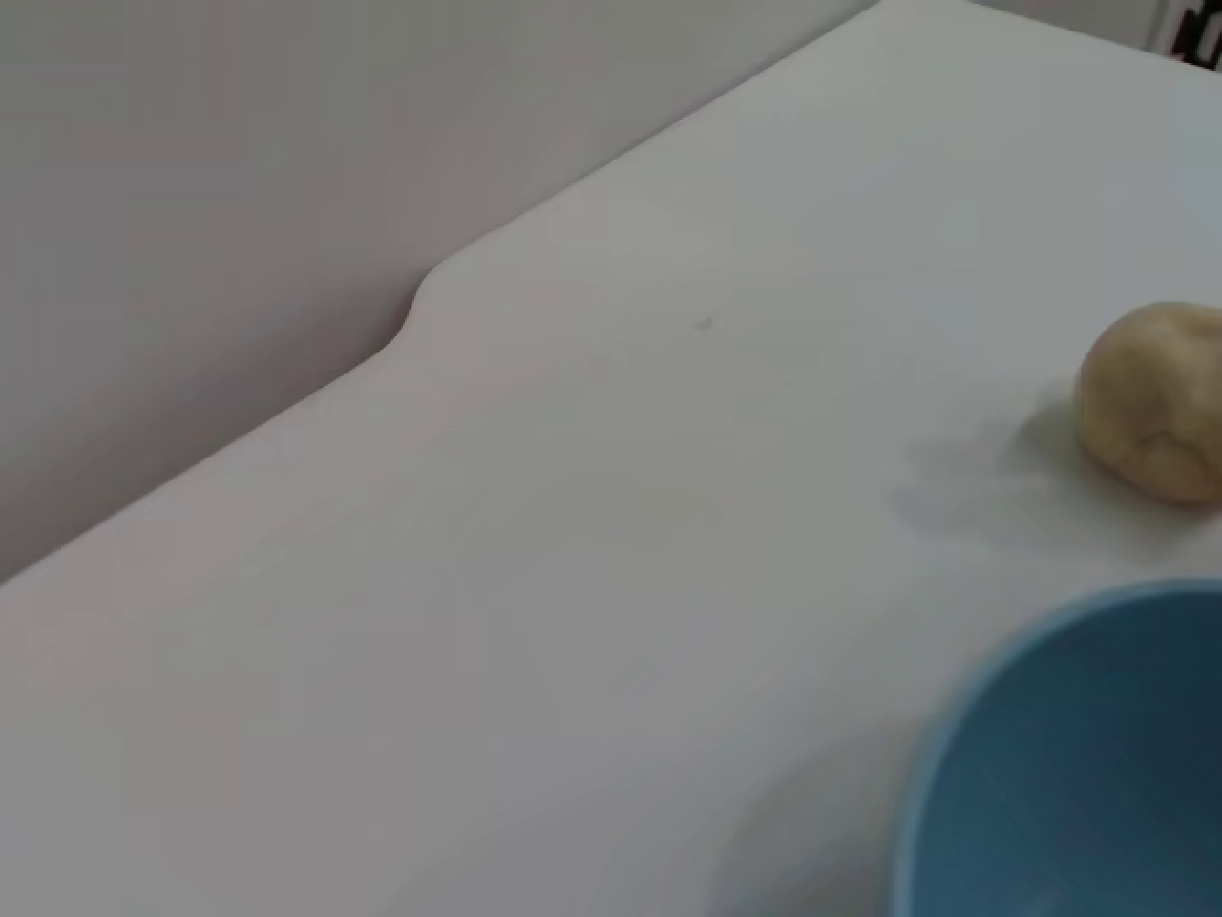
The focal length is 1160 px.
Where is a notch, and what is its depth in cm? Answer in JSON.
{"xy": [411, 316], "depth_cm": 42.3}
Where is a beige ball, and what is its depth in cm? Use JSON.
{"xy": [1156, 402], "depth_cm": 33.8}
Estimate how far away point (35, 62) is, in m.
0.282
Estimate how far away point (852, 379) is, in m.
0.398
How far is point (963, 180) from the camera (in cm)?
49.7
